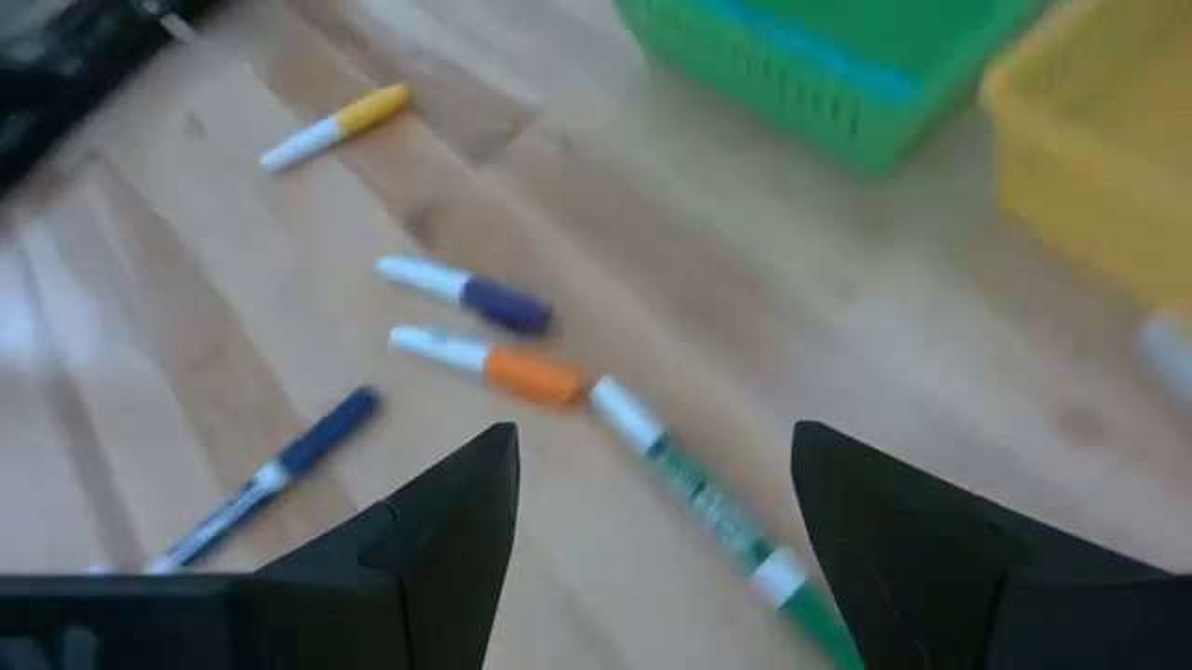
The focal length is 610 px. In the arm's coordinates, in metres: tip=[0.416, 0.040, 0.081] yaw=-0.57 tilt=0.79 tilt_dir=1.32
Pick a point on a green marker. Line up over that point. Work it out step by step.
Green marker: at (708, 501)
Where the gripper would land: (716, 497)
Offset right in the image ≈ -0.003 m
Offset up in the image ≈ -0.002 m
Image right, in the arm's axes = (cos(yaw), sin(yaw)) = (cos(-0.57), sin(-0.57)) = (0.842, -0.540)
Image up, in the arm's axes = (-sin(yaw), cos(yaw)) = (0.540, 0.842)
Move = offset right × image right + offset up × image up = -0.003 × (0.842, -0.540) + (-0.002) × (0.540, 0.842) = (-0.004, 0.000) m
Goal = tip + move = (0.416, 0.040) + (-0.004, 0.000) = (0.412, 0.040) m
Length of the move = √((-0.004)² + 0.000²) = 0.004 m
Lined up already (within 0.02 m)? 0.004 < 0.02, so yes
